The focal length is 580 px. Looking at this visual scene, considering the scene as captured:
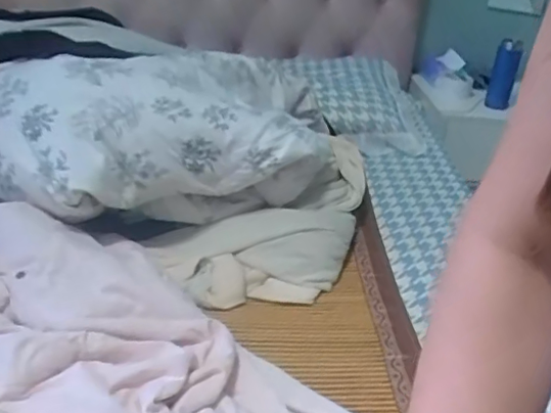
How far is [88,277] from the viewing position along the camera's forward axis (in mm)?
715

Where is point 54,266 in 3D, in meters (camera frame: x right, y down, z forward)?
(-0.269, 0.073, 0.725)

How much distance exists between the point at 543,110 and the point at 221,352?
1.517 feet

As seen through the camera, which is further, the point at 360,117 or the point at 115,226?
the point at 360,117

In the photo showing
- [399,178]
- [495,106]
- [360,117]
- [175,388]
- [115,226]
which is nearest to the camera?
[175,388]

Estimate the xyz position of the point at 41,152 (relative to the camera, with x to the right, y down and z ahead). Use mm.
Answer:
(-323, -74, 822)

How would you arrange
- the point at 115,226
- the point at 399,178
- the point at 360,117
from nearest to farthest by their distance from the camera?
the point at 115,226 → the point at 399,178 → the point at 360,117

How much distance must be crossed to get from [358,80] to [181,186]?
0.714 meters

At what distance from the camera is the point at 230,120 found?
0.863 meters

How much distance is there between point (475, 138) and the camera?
1.470 metres

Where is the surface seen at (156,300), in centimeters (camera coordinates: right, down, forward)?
(-14.5, 11.4, 72.0)

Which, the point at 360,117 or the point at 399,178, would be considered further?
the point at 360,117

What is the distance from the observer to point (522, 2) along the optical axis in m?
1.662

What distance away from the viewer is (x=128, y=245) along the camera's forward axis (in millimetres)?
856

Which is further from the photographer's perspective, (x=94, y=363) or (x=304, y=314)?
(x=304, y=314)

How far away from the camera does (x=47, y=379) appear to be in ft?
2.043

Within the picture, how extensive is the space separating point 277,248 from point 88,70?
0.382 metres

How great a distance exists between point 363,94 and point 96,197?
2.441 feet

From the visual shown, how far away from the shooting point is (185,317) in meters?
0.698

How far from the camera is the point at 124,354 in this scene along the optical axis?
651 millimetres

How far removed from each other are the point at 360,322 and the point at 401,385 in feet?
0.397

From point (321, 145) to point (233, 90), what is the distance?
0.208 m

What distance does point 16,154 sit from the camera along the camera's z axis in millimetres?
829
